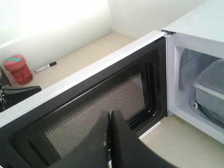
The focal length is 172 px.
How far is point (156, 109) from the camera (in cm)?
43.8
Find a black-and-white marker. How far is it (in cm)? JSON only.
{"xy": [44, 67], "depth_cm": 90.6}
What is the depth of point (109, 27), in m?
1.024
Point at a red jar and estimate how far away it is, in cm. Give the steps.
Pixel: (16, 68)
Endpoints: (11, 56), (25, 83)
Span in the image = √((25 - 11)² + (83 - 56)²) = 30 px
Physical span ≈ 13.6 cm
Depth = focal length × physical span / span in the image = 172 × 13.6 / 30 = 78.0 cm
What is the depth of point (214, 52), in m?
0.276
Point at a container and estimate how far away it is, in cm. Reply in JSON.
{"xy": [210, 87], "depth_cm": 38.5}
